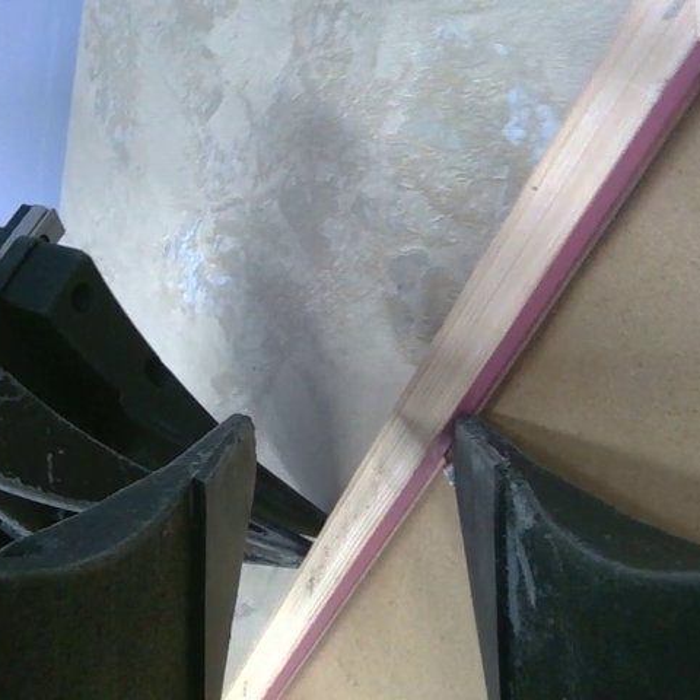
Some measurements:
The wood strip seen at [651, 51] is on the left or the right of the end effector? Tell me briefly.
From what I can see, right.
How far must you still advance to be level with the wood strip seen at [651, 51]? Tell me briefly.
3.5 cm from the fingertips.
